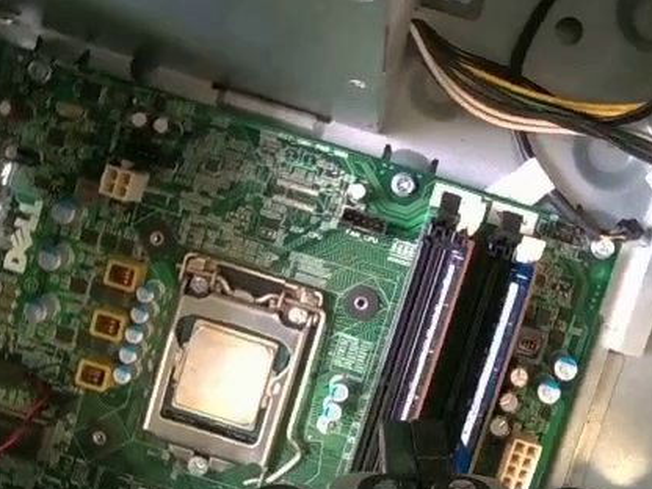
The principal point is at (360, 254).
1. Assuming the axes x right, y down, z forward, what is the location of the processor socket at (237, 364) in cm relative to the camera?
(-4.3, 3.8, 21.3)
